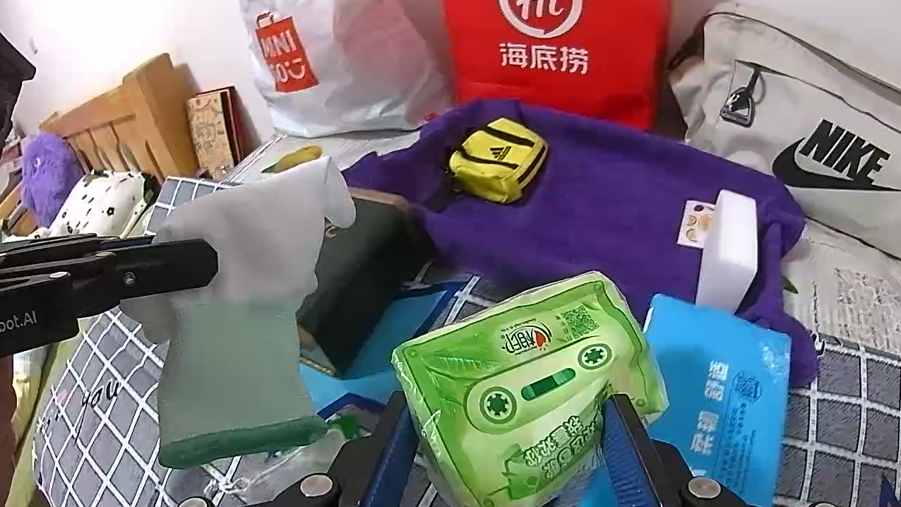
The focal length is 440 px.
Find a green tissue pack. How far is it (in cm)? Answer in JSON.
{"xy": [507, 390], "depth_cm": 11.0}
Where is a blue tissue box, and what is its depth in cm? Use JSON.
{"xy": [722, 367], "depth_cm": 19.7}
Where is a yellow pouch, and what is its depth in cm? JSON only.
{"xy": [499, 160], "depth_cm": 38.3}
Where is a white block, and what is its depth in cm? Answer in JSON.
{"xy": [731, 253], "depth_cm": 25.4}
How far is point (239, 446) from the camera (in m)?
0.13
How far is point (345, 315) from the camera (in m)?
0.26
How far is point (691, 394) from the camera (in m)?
0.19
